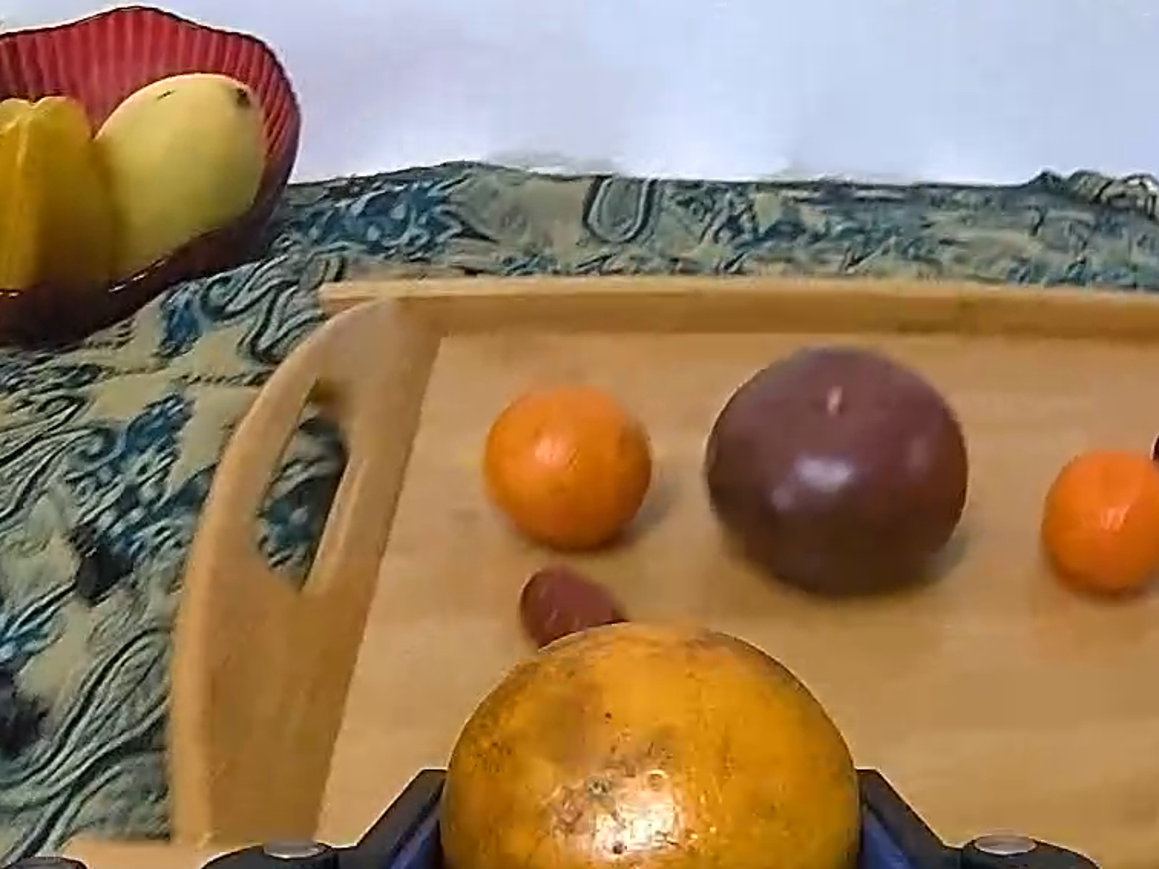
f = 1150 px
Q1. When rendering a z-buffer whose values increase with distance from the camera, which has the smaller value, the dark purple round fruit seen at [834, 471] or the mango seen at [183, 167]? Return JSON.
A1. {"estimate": "the dark purple round fruit"}

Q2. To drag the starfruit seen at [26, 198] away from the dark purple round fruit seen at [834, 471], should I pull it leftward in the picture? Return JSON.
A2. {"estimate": "yes"}

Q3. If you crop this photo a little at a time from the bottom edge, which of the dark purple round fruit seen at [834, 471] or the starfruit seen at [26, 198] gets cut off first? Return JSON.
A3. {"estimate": "the dark purple round fruit"}

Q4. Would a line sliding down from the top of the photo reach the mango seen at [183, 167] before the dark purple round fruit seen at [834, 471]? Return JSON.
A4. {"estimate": "yes"}

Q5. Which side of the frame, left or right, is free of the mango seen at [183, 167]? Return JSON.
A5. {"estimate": "right"}

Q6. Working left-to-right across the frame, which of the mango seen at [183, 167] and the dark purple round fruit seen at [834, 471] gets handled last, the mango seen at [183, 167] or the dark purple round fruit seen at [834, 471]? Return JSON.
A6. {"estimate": "the dark purple round fruit"}

